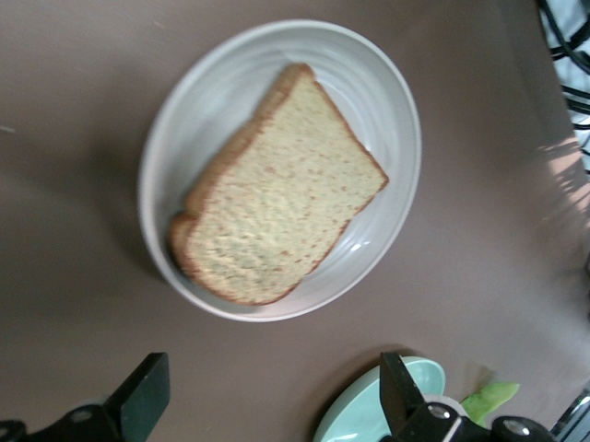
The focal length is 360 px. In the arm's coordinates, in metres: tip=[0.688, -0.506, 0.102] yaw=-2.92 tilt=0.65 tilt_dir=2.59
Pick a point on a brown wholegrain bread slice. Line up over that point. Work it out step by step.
Brown wholegrain bread slice: at (269, 207)
Where the gripper would land: (218, 265)
Offset right in the picture ≈ 0.042 m
Offset up in the picture ≈ 0.027 m
Picture right, in the arm's axes = (cos(yaw), sin(yaw)) = (cos(-2.92), sin(-2.92)) = (-0.976, -0.220)
Picture up, in the arm's axes = (-sin(yaw), cos(yaw)) = (0.220, -0.976)
Move = offset right × picture right + offset up × picture up = 0.042 × (-0.976, -0.220) + 0.027 × (0.220, -0.976) = (-0.035, -0.036) m
Target = tip + move = (0.688, -0.506) + (-0.035, -0.036) = (0.653, -0.542) m
Distance to move = √((-0.035)² + (-0.036)²) = 0.050 m
Lined up before the move (within 0.02 m)? 0.050 ≥ 0.02, so no
